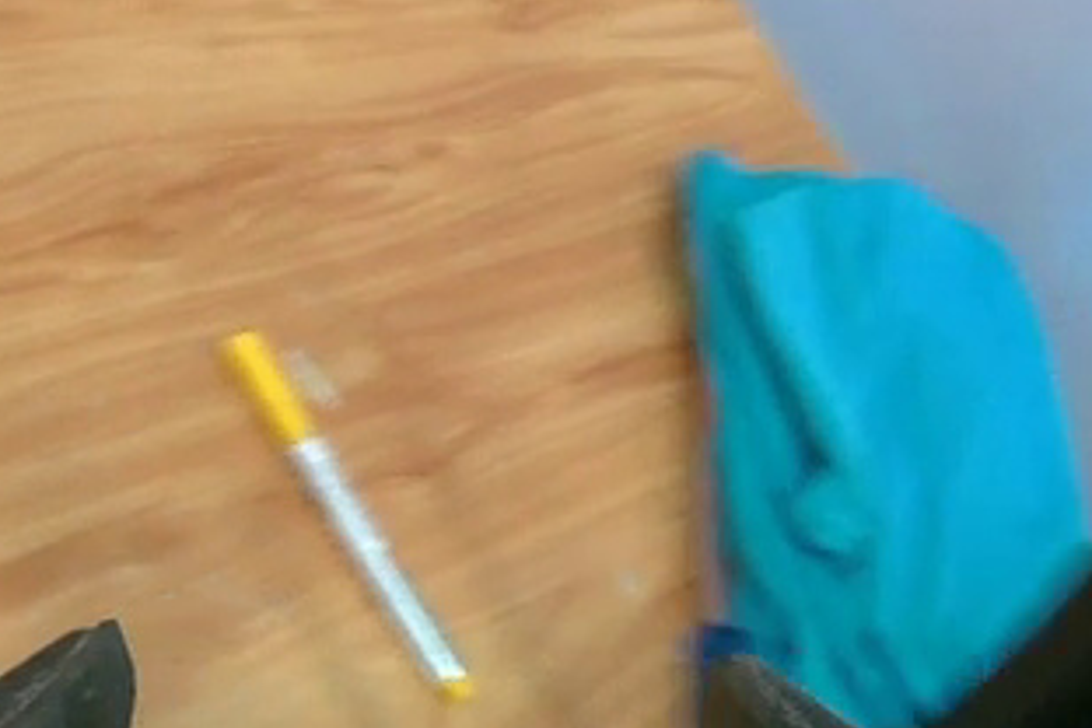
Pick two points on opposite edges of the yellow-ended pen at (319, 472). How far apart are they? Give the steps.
Actual size ≈ 14.0 cm
Edges: (237, 336), (457, 698)
Apparent size = sqrt((457 - 237)^2 + (698 - 336)^2) = 424 px
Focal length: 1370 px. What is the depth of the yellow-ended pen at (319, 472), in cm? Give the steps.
Depth = focal length * actual size / apparent size = 1370 * 14.0 / 424 = 45.2 cm
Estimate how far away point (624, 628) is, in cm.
50.8
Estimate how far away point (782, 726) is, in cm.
11.6
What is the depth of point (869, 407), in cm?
57.9
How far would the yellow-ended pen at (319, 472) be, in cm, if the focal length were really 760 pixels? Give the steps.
Depth = focal length * actual size / apparent size = 760 * 14.0 / 424 = 25.1 cm
